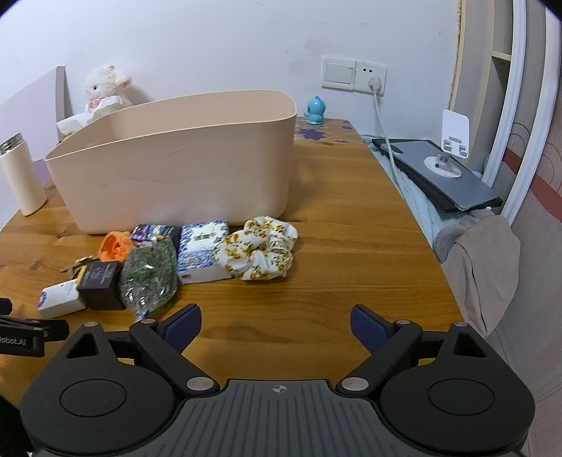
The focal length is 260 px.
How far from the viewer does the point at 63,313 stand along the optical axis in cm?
18.8

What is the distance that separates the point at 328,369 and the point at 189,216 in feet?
0.64

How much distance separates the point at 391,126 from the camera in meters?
0.66

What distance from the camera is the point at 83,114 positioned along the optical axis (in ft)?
1.45

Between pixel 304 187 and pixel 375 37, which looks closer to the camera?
pixel 304 187

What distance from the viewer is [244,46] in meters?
0.52

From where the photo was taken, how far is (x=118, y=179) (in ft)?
0.71

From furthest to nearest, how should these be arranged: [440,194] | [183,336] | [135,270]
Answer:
[440,194], [135,270], [183,336]

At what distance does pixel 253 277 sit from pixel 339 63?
2.044 feet

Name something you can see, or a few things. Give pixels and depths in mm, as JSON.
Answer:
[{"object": "blue-and-white tissue pack", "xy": [202, 251], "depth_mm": 228}, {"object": "floral scrunchie", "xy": [258, 248], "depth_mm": 229}, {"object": "beige bin", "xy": [176, 158], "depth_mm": 209}]

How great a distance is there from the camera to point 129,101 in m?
0.56

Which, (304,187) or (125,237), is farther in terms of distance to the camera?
(304,187)

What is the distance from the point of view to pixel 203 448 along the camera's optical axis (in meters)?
0.04

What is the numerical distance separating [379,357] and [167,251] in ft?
0.68

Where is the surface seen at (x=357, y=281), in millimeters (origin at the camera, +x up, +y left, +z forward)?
(-32, -71, 231)

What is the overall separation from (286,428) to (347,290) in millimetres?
189

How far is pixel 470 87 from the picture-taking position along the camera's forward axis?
510mm

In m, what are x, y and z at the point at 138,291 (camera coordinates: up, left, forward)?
(-0.038, 0.117, 0.196)
